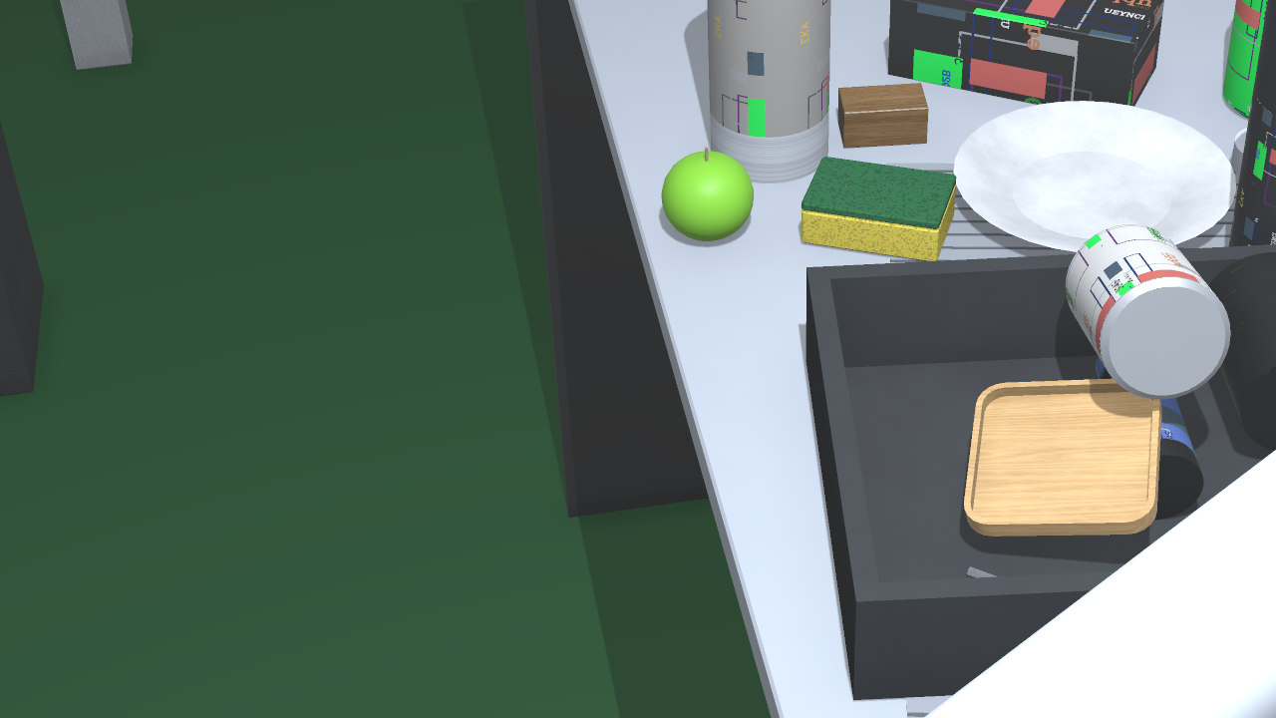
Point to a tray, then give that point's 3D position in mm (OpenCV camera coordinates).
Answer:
(1063,460), at (248, 59, 1245)

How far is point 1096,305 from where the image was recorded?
4.049 feet

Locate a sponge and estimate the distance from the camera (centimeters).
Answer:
(878, 208), 147.4 centimeters

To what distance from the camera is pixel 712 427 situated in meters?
1.354

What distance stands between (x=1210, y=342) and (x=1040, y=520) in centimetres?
14.0

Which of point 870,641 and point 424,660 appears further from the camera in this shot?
point 424,660

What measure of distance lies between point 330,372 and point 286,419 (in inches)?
4.30

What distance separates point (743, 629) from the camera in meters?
2.519

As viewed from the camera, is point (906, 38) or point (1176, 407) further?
point (906, 38)

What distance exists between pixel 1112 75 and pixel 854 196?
0.250 m

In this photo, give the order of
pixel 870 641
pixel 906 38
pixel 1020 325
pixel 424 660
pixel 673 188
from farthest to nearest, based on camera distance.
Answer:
pixel 424 660, pixel 906 38, pixel 673 188, pixel 1020 325, pixel 870 641

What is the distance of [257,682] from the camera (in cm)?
248.5

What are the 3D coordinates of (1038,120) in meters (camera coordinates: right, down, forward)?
(0.297, -0.177, 1.587)

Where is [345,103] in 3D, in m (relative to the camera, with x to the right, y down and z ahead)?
(-0.479, -0.419, 3.497)

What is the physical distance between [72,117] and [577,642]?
1.495 metres

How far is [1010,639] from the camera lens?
44.86 inches

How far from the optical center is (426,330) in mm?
3004

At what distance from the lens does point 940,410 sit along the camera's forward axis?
135.1 cm

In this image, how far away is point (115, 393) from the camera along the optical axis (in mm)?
2922
